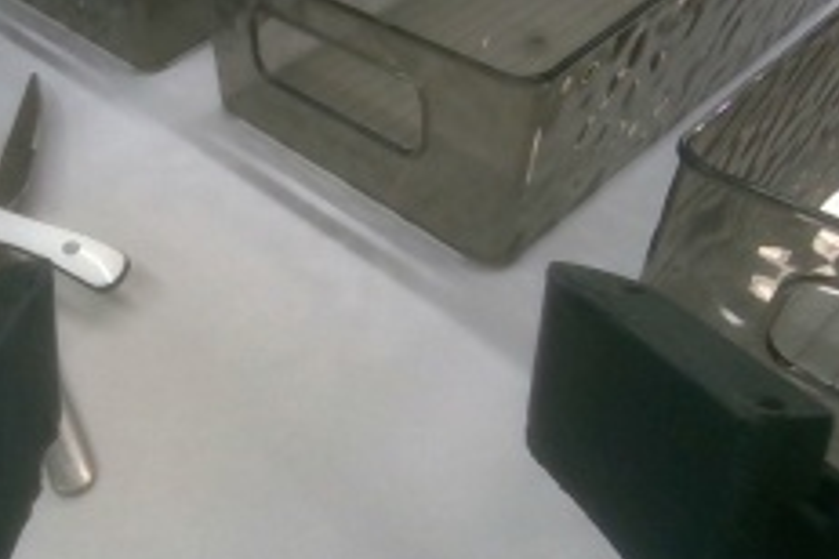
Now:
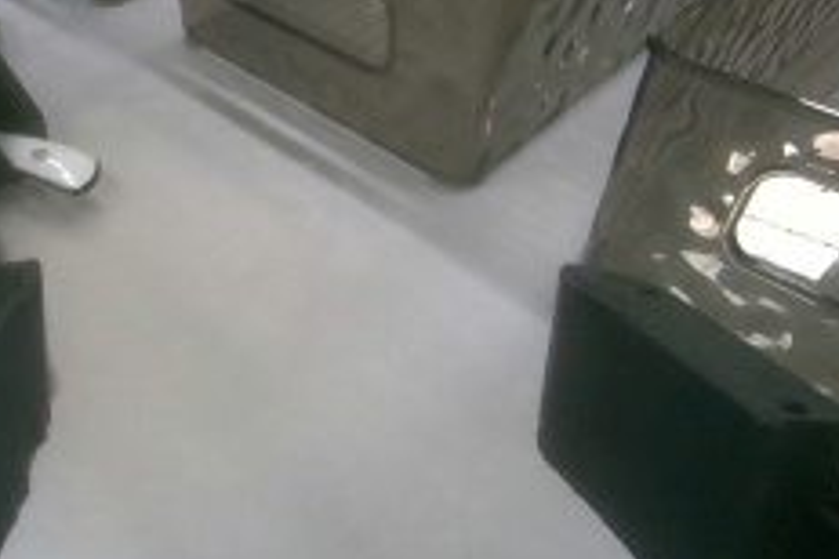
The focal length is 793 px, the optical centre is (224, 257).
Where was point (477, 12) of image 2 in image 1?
[508, 107]
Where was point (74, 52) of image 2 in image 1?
[114, 122]
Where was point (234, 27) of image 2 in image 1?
[270, 100]
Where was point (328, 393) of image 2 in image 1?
[362, 484]
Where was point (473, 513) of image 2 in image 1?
out of view
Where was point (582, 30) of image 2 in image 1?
[617, 112]
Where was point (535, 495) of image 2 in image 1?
out of view
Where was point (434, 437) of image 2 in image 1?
[466, 533]
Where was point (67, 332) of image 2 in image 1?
[107, 415]
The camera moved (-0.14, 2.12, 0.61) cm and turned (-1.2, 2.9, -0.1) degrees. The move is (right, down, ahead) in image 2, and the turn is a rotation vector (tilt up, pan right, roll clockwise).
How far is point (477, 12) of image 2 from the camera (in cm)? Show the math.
Match in image 1: (508, 107)
Lens distortion: small
With the camera's turn undone = (508, 107) rotated by (1.2, -2.9, 0.1) degrees = (465, 93)
Shift in y = 93 - 12 = 81 px
Pixels from centre = 93 - 257 = -164 px
Depth = (focal length × move down - pixels from centre × move ahead) / shift = (793 × 2.12 - (-164) × 0.61) / 81 = (1681.16 - (-100.04)) / 81 = 1781.2 / 81 = 22.0 cm
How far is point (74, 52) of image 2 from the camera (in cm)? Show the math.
Match in image 1: (114, 122)
Lens distortion: small
With the camera's turn undone = (114, 122) rotated by (1.2, -2.9, 0.1) degrees = (73, 103)
Shift in y = 103 - 52 = 51 px
Pixels from centre = 103 - 257 = -154 px
Depth = (focal length × move down - pixels from centre × move ahead) / shift = (793 × 2.12 - (-154) × 0.61) / 51 = (1681.16 - (-93.94)) / 51 = 1775.1 / 51 = 34.8 cm
